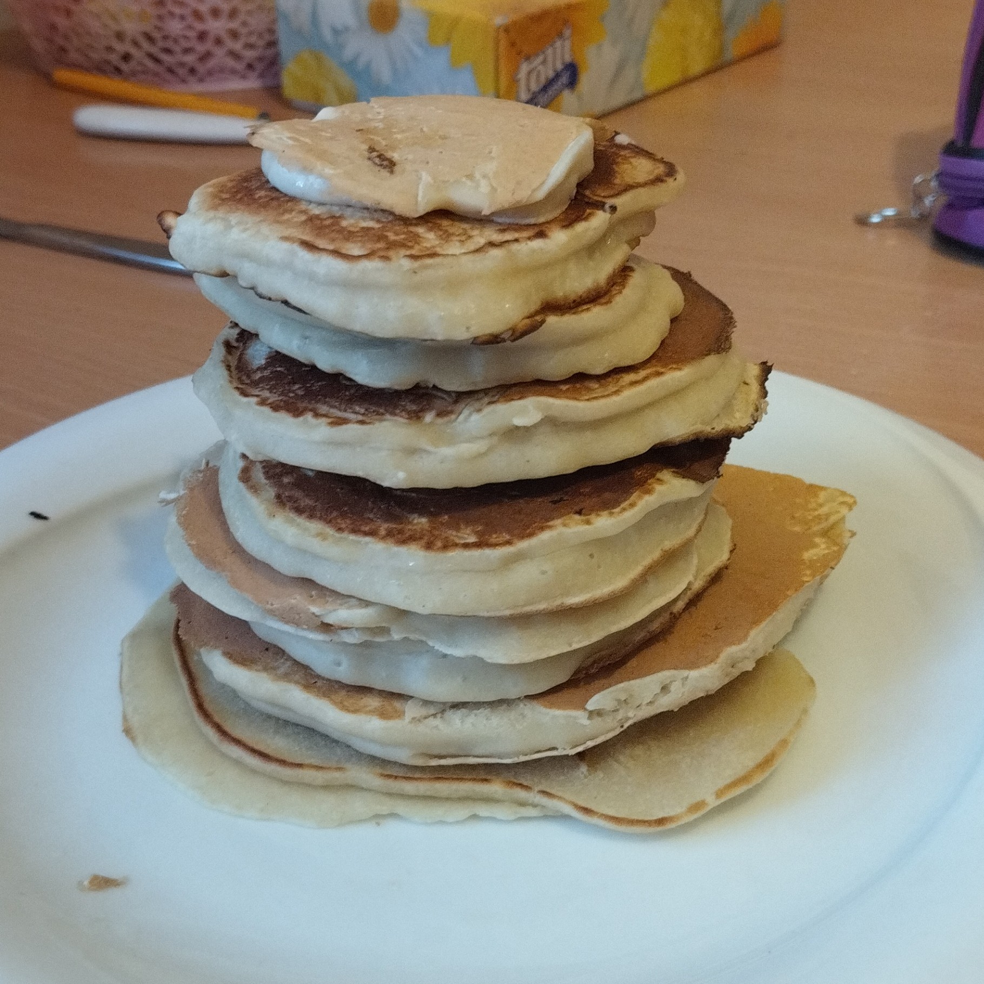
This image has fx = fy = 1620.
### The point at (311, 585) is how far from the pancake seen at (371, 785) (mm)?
38 millimeters.

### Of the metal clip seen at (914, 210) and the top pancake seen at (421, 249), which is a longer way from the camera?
The metal clip.

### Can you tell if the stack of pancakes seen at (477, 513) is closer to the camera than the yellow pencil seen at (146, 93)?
Yes.

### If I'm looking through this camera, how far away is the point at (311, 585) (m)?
0.291 meters.

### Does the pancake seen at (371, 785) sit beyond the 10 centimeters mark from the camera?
Yes.

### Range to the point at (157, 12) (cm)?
64.8 centimeters.

